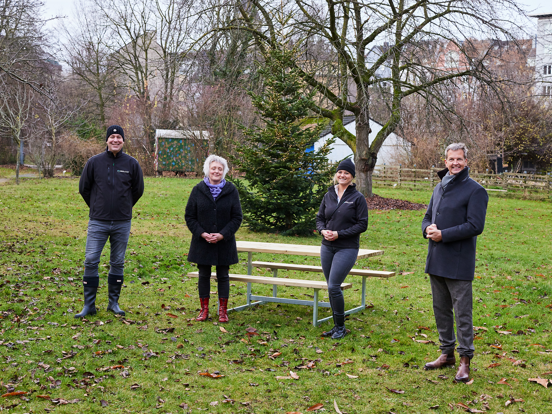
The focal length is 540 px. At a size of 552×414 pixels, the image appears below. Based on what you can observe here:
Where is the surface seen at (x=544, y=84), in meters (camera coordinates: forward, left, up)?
(41.38, -20.76, 9.46)

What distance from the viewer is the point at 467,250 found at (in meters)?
4.58

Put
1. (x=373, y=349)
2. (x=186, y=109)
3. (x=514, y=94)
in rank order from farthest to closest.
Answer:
(x=186, y=109) → (x=514, y=94) → (x=373, y=349)

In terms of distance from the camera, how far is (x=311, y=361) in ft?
17.1

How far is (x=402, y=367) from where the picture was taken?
502 centimetres

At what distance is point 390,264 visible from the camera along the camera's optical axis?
1040 centimetres

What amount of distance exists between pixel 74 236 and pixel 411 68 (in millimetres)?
11619

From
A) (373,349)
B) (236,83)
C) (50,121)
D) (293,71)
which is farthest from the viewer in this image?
(50,121)

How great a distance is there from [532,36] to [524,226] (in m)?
5.73

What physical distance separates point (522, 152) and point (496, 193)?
1106cm

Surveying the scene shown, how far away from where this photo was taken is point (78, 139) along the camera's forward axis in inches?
1213

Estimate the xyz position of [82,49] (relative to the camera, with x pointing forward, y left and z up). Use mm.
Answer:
(39281, 13911, 11370)

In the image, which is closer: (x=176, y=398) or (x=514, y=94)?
(x=176, y=398)

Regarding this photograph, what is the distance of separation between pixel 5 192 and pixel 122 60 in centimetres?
2372

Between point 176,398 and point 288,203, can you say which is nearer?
point 176,398

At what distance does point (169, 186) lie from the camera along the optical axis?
24.6 m

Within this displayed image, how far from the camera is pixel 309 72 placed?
16.6m

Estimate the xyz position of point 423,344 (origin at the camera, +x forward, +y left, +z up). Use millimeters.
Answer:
(5689, -1557, -1452)

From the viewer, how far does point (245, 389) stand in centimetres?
448

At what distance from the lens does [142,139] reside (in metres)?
34.8

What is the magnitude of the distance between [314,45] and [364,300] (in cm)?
1149

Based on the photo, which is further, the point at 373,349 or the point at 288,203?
the point at 288,203

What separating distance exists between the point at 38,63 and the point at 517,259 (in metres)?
23.7
